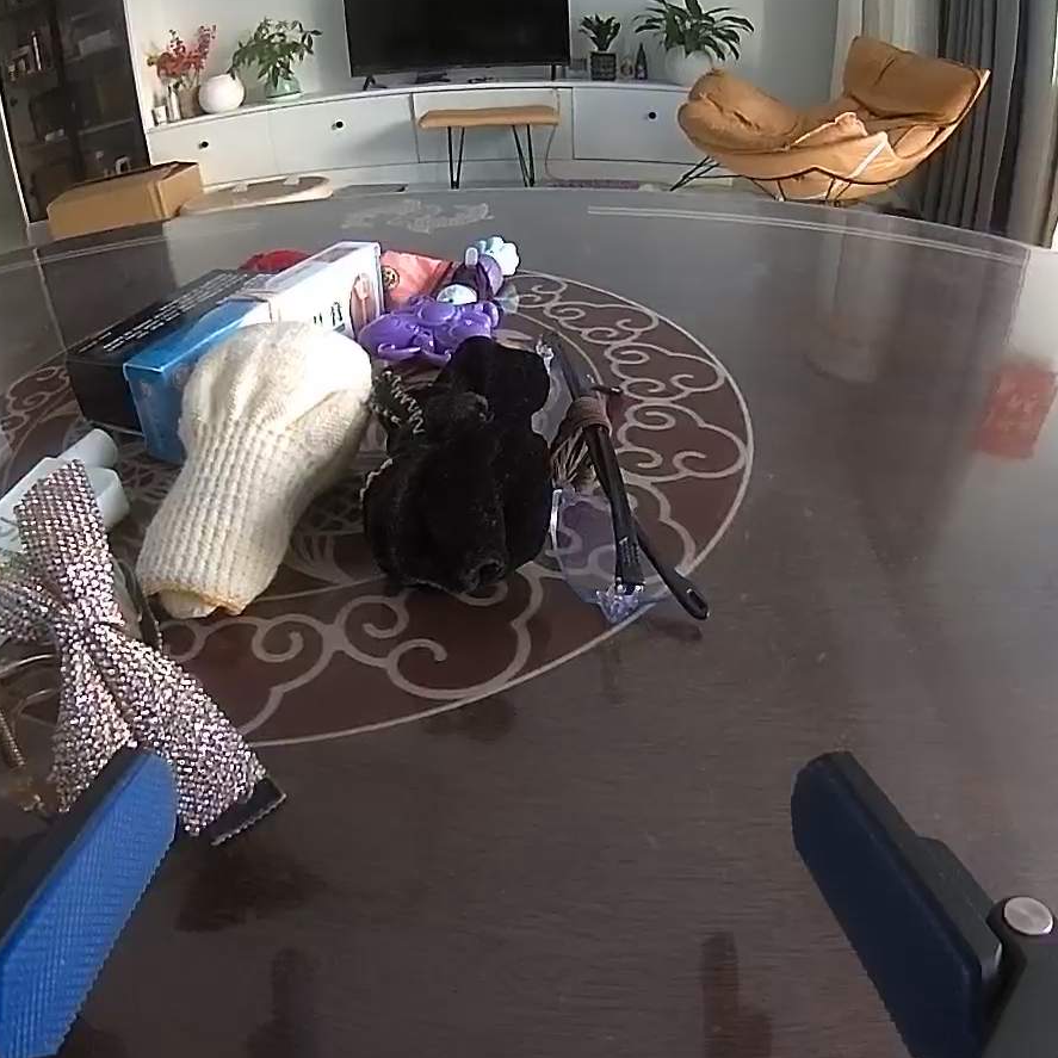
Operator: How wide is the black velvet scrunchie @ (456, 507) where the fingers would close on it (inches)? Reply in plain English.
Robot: Side to side, the width of the black velvet scrunchie @ (456, 507) is about 1.8in.
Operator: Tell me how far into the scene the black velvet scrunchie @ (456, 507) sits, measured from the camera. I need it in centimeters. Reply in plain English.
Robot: From the lens, the black velvet scrunchie @ (456, 507) is about 18.2cm away.
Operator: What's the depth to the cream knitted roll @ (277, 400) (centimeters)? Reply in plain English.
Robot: The camera sees the cream knitted roll @ (277, 400) at a depth of 22.4cm.
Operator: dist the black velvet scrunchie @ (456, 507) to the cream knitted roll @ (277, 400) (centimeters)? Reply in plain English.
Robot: Measured point to point, the black velvet scrunchie @ (456, 507) and the cream knitted roll @ (277, 400) are 8.0cm apart.
